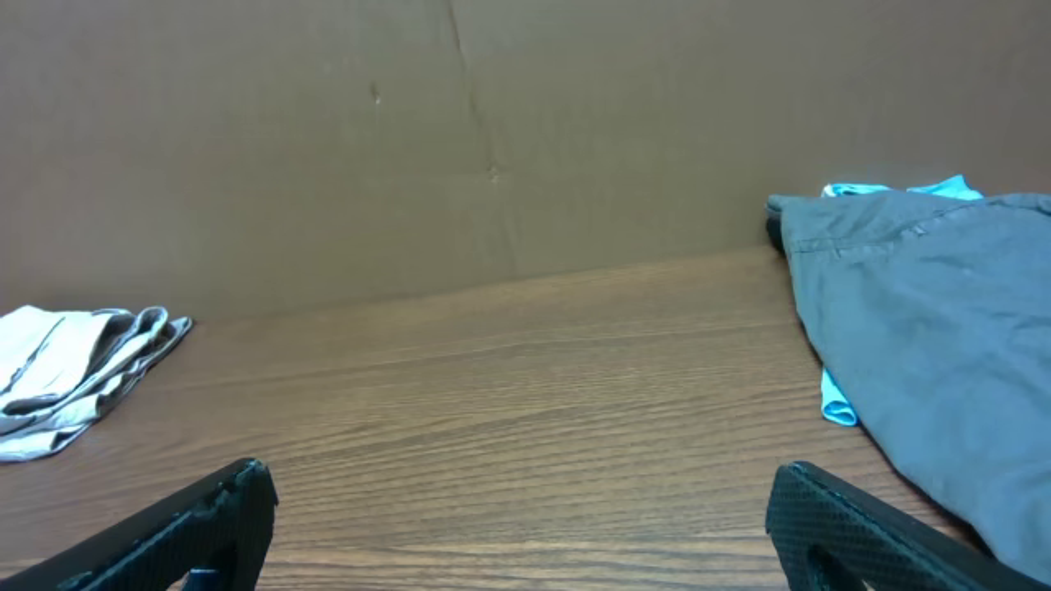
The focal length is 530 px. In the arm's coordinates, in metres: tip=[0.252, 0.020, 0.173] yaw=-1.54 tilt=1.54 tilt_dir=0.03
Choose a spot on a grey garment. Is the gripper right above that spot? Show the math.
Grey garment: at (922, 268)
Spot straight below the gripper: below the image
Error right in the image ≈ 0.279 m
Error up in the image ≈ 0.299 m
Image right, in the arm's axes = (cos(yaw), sin(yaw)) = (cos(-1.54), sin(-1.54)) = (0.031, -1.000)
Image up, in the arm's axes = (-sin(yaw), cos(yaw)) = (1.000, 0.031)
Move = error right × image right + error up × image up = 0.279 × (0.031, -1.000) + 0.299 × (1.000, 0.031) = (0.308, -0.270) m
Goal = tip + move = (0.252, 0.020) + (0.308, -0.270) = (0.560, -0.250) m
Distance to move = √(0.308² + (-0.270)²) = 0.410 m
Lined up (within 0.02 m)? 0.410 ≥ 0.02, so no
